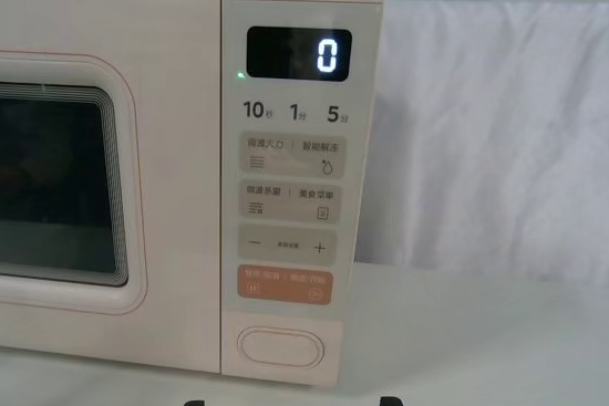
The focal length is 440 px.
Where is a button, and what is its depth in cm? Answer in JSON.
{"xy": [280, 347], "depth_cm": 29.0}
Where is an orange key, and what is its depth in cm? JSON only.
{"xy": [284, 284], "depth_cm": 27.1}
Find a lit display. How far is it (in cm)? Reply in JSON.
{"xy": [297, 52], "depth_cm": 22.0}
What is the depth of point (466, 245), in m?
0.599
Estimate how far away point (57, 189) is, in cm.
27.3
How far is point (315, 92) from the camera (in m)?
0.226
